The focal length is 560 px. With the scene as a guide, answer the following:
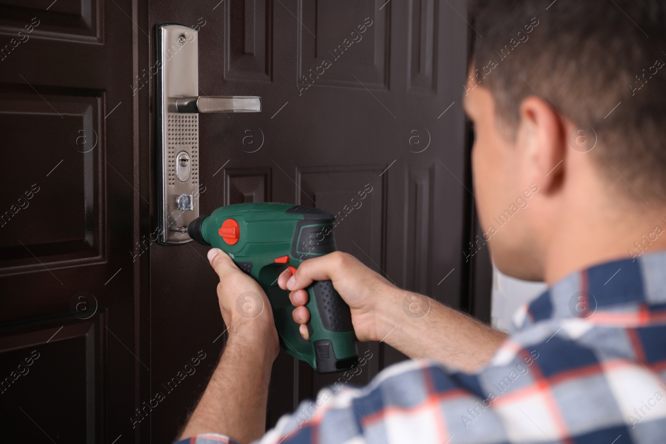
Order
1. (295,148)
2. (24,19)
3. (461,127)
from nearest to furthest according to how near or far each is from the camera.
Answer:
(24,19) < (295,148) < (461,127)

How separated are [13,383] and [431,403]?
0.74 metres

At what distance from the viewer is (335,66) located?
1.27 metres

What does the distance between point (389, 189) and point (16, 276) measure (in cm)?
88

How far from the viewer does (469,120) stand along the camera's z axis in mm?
1638

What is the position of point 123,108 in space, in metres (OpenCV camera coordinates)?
(-0.36, -0.19, 0.96)

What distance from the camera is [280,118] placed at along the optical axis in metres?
1.18

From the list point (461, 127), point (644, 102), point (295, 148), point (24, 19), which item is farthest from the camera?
point (461, 127)

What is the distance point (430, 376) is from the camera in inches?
18.5

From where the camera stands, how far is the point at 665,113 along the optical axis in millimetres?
514

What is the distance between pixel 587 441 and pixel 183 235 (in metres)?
0.81

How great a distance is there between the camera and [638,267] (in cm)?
47

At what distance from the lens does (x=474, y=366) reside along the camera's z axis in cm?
94

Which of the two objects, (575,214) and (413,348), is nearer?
(575,214)

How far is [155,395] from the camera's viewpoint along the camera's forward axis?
1081 mm

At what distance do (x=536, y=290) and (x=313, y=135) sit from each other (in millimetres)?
927

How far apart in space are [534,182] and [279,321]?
1.95 feet

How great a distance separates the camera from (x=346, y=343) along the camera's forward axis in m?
0.97

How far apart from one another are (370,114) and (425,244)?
0.42 meters

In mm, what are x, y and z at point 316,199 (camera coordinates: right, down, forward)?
(-37, -51, 1286)

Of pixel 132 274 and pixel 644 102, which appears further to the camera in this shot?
pixel 132 274

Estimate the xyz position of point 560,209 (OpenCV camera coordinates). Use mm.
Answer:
(223, -12, 546)

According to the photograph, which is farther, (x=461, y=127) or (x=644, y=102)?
(x=461, y=127)
